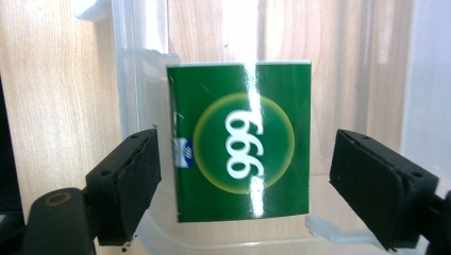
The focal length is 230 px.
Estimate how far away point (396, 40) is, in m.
0.20
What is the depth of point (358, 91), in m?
0.21
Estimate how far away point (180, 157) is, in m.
0.12
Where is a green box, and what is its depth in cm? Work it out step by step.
Position in the image: (241, 102)
Endpoints: (238, 64), (243, 219)
Apparent size = sqrt((243 - 238)**2 + (219 - 64)**2) = 155 px
Real size ~ 8.4 cm
Depth = focal length * real size / apparent size = 230 * 8.4 / 155 = 12.5 cm
